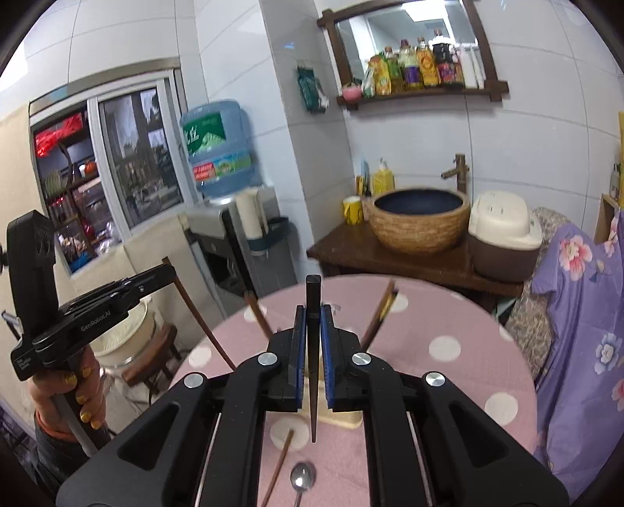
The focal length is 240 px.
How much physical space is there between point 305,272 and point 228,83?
974mm

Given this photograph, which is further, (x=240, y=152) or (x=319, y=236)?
(x=319, y=236)

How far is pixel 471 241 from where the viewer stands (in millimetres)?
554

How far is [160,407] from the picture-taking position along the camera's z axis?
0.049m

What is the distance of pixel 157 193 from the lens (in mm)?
962

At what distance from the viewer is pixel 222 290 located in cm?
112.2

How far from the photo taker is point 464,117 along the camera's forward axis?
0.713 meters

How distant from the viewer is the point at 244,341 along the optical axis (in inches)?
22.10

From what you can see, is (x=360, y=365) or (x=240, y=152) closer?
(x=360, y=365)

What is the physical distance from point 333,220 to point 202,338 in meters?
0.918

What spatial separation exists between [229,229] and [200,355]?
471 millimetres

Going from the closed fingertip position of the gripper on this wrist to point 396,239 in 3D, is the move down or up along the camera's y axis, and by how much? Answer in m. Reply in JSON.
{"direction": "up", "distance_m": 0.076}

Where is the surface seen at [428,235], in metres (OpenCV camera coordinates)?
(0.346, -0.049, 0.661)

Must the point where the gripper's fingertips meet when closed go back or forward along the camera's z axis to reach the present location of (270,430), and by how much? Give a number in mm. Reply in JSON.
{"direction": "forward", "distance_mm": 206}

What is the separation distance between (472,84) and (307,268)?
107.2cm

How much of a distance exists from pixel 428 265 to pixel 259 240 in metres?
0.586

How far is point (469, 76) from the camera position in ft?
1.804

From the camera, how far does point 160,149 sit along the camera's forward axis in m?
0.926

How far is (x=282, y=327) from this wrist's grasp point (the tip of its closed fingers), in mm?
485

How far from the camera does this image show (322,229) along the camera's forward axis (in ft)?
3.373

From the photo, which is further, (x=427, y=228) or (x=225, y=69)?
(x=225, y=69)

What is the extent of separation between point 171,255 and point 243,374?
1.110 metres

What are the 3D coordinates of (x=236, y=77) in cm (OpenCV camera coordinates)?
(-33.0, -75.4, 79.9)

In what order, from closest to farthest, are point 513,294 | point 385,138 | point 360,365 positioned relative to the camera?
point 360,365 → point 513,294 → point 385,138

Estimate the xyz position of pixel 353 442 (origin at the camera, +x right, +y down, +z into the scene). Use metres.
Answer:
(0.066, 0.307, 0.292)

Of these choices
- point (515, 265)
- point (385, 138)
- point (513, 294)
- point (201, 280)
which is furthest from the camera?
point (201, 280)

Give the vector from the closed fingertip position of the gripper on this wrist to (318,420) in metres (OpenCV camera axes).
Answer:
(0.009, 0.257, 0.214)
